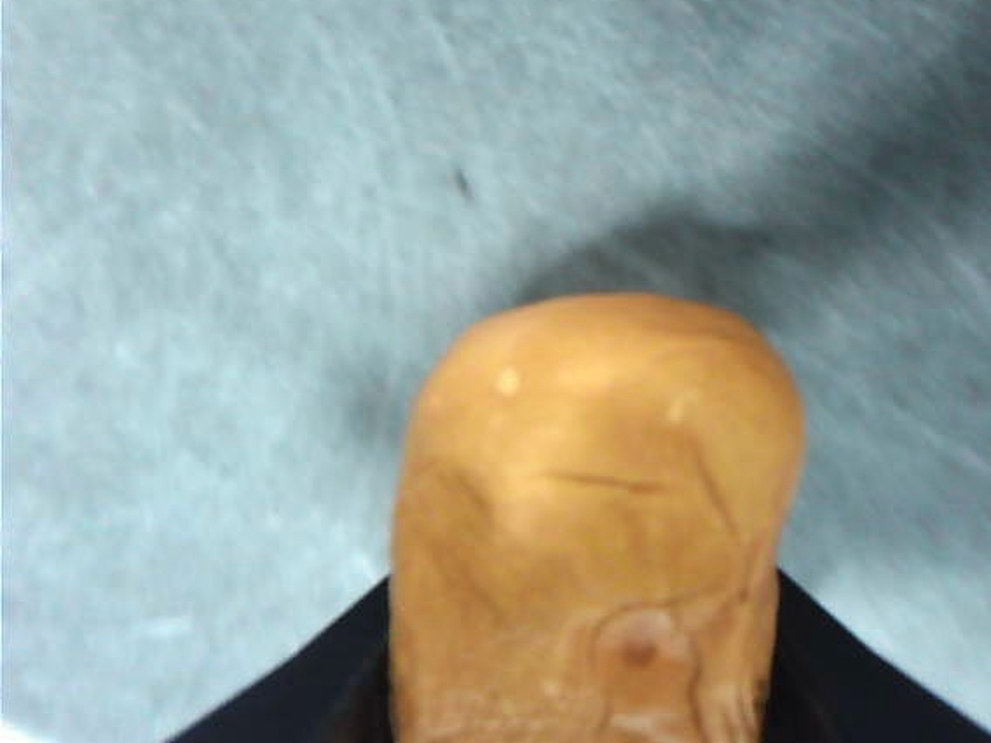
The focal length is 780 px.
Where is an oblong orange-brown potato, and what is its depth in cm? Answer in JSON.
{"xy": [602, 457], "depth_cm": 7.8}
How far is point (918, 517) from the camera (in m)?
0.12
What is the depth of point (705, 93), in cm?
10.7
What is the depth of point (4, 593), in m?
0.15
